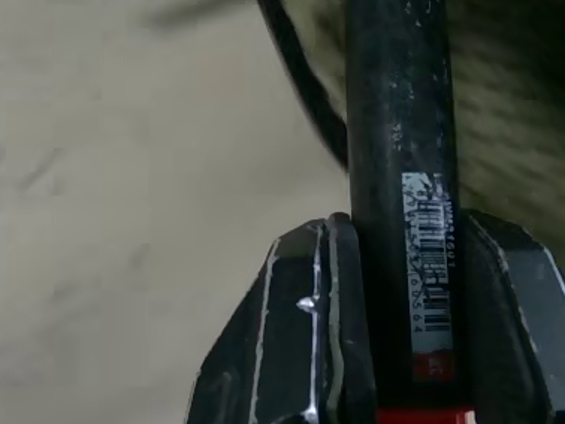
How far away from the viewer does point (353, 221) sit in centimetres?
9.1

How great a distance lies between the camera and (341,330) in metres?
0.066

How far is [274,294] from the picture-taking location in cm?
6.9

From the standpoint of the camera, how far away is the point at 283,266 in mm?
73

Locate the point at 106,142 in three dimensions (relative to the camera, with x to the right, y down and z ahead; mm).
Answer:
(-46, -18, 158)

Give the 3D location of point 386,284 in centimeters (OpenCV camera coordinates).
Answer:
(1.5, 1.0, 8.4)

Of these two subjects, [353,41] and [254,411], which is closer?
[254,411]

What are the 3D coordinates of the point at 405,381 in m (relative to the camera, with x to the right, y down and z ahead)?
(0.017, 0.023, 0.080)

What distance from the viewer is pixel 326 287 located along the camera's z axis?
7.1 cm

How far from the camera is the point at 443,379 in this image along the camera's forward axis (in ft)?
0.262

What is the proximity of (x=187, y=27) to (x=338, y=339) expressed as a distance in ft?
0.397

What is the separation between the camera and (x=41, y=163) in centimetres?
15.6

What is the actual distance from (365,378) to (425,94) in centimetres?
4.7

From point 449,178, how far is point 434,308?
0.066 feet

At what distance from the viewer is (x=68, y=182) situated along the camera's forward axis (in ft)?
0.512

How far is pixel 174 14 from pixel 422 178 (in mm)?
104

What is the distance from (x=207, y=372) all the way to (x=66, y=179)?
4.19 inches

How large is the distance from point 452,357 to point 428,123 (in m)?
0.035

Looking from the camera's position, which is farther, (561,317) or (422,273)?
(422,273)

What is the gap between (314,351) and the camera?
0.063 metres
